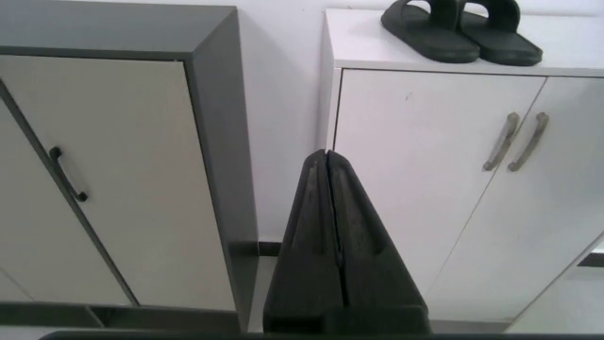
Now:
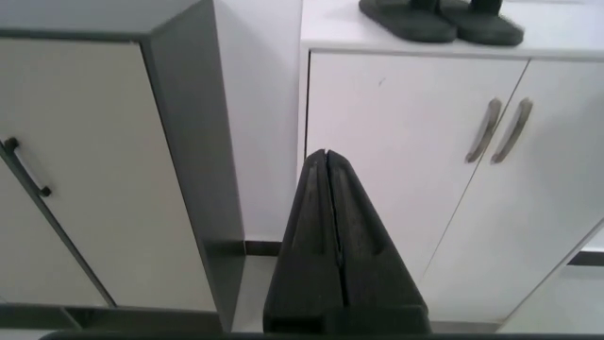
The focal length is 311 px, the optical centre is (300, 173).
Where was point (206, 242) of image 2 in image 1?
[229, 243]
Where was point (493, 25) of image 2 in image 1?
[512, 45]
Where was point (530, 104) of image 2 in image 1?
[546, 118]
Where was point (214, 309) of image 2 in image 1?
[233, 308]
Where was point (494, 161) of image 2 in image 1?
[510, 169]
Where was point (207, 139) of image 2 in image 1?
[231, 146]
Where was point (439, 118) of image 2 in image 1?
[459, 130]
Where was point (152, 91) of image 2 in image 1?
[191, 104]
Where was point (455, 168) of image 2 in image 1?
[472, 176]
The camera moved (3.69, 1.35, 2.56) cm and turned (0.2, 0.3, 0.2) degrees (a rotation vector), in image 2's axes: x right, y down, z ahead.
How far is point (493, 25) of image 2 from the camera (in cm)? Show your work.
Match in image 1: (512, 45)
Lens distortion: small
Corrected for the turn = (512, 45) rotated by (-0.2, -0.3, -0.2) degrees = (509, 46)
Shift in y = 46 - 25 = 21 px
Pixels from centre = 46 - 173 = -127 px
Depth = (focal length · move down - pixels from centre · move ahead) / shift = (311 · 1.35 - (-127) · 2.56) / 21 = (419.85 - (-325.12)) / 21 = 744.97 / 21 = 35.5 cm
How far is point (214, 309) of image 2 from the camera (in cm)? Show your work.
Match in image 1: (233, 308)
Lens distortion: small
Corrected for the turn = (233, 308) rotated by (-0.2, -0.3, -0.2) degrees = (232, 310)
Shift in x = 232 - 214 = 18 px
Pixels from centre = 232 - 300 = -68 px
Depth = (focal length · move right - pixels from centre · move ahead) / shift = (311 · 3.69 - (-68) · 2.56) / 18 = (1147.59 - (-174.08)) / 18 = 1321.67 / 18 = 73.4 cm
